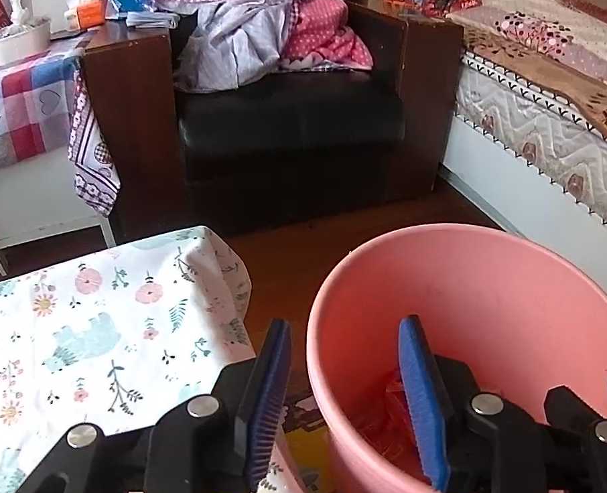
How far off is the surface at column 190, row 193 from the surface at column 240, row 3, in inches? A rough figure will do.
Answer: 21 inches
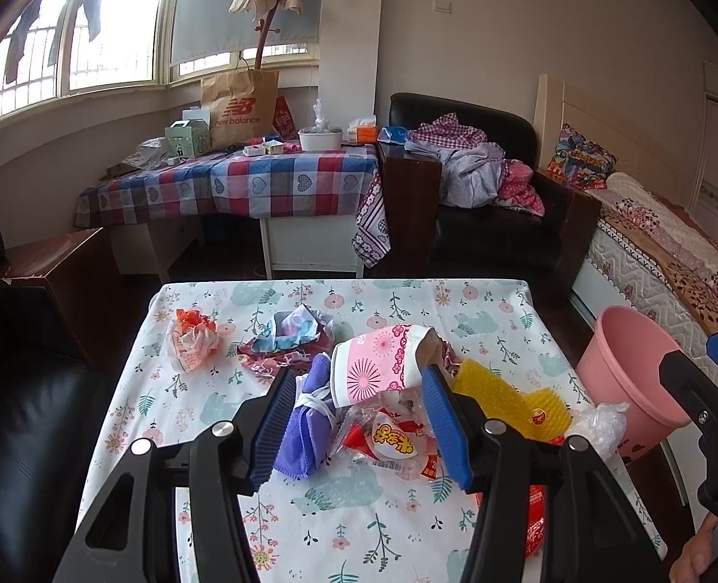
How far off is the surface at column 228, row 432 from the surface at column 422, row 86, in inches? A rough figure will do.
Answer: 65 inches
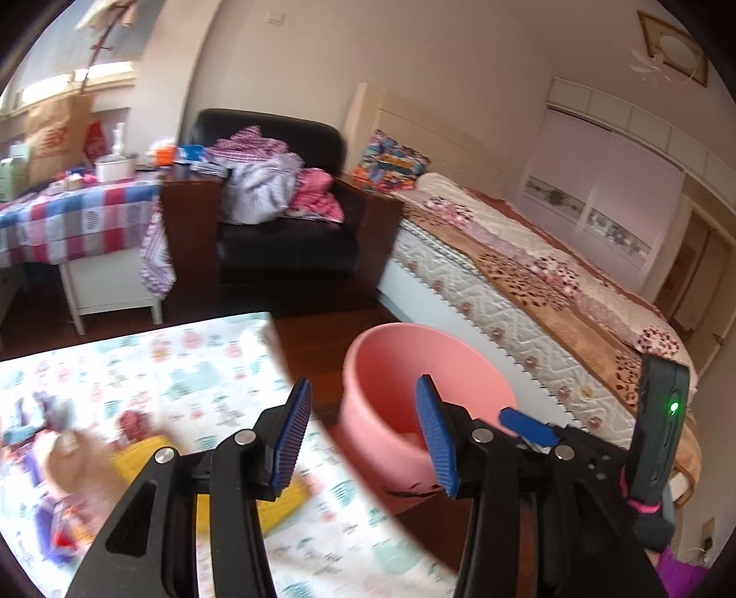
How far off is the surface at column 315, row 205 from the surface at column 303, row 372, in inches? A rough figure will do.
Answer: 26 inches
